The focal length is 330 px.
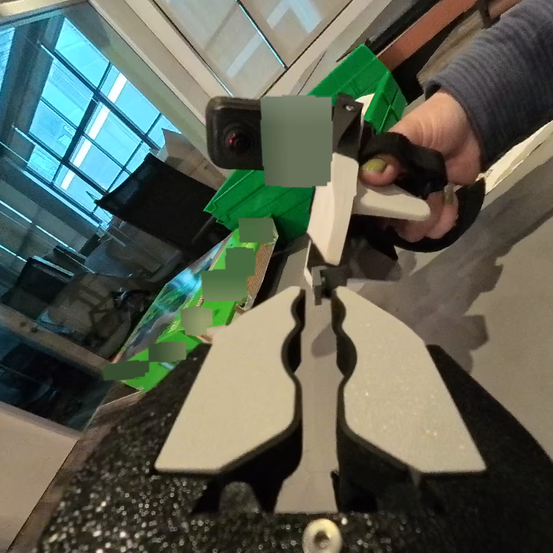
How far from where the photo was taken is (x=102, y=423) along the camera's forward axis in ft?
10.400

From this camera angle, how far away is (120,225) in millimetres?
4113

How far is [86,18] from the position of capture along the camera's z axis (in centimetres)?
382.0

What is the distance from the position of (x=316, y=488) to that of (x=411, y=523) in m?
0.204

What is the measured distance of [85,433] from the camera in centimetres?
334.0

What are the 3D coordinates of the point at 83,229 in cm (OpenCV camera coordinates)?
(-272.7, -59.0, 534.6)

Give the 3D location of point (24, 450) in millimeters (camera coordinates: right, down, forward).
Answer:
(-2188, 1589, 3071)

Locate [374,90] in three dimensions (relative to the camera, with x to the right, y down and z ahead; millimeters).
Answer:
(158, -279, 525)

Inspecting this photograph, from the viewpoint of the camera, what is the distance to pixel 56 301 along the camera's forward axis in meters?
4.045

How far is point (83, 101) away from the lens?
15.265 feet

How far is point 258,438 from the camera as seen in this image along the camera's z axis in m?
0.066

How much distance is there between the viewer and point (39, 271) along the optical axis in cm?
533.5

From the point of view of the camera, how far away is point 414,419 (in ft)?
0.217

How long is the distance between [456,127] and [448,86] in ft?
0.100

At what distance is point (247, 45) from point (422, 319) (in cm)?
438.7
